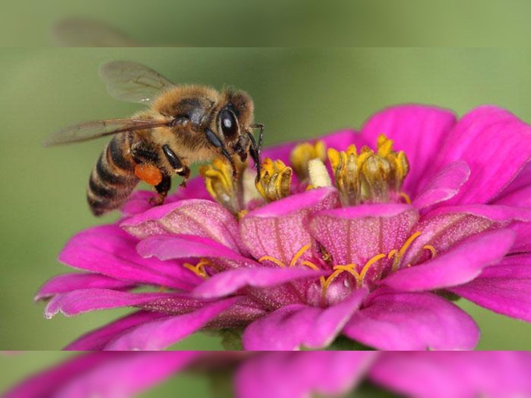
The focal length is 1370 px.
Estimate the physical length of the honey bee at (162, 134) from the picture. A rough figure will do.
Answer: 14 mm.
